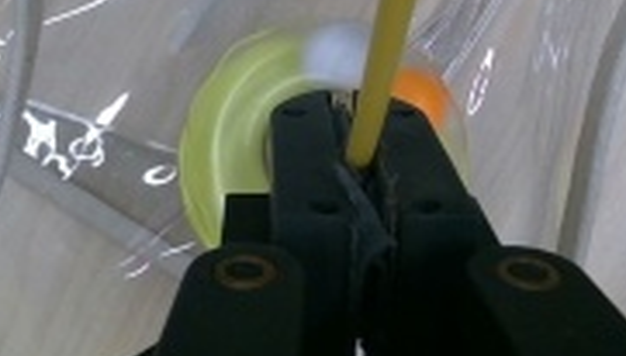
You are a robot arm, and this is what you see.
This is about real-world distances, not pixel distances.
point (70, 126) distance from point (247, 326) = 25.2 cm.
point (485, 336) camera range = 7.3 cm.
point (70, 126) camera range = 30.0 cm.
